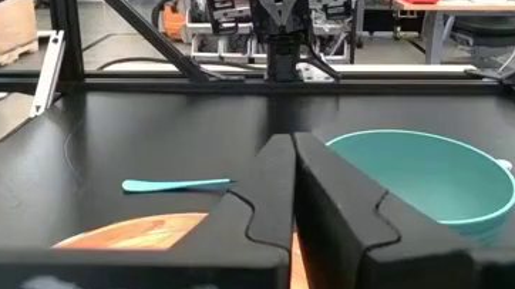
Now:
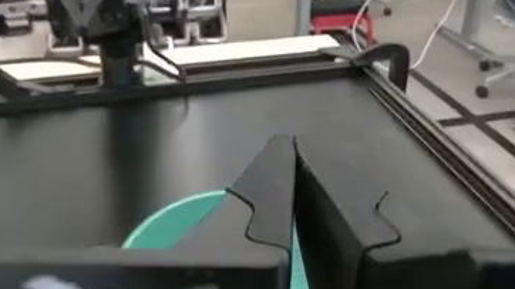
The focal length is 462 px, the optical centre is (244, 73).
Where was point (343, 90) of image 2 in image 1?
[489, 105]
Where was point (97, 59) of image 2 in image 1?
[258, 64]
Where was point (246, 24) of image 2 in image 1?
hidden
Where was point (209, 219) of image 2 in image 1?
on the gripper
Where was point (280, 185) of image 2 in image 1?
on the gripper
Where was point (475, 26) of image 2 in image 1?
out of view
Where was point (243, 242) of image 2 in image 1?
on the gripper
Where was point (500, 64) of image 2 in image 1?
out of view
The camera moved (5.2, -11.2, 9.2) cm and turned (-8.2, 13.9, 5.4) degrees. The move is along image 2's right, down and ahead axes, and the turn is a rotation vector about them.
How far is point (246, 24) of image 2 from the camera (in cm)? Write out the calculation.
Same point in image 1: hidden, so can't triangulate
Depth by eye ≈ 328.9 cm
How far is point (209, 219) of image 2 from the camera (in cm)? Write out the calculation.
Same point in image 1: it moves with the camera, so can't triangulate
Depth by eye ≈ 6.4 cm
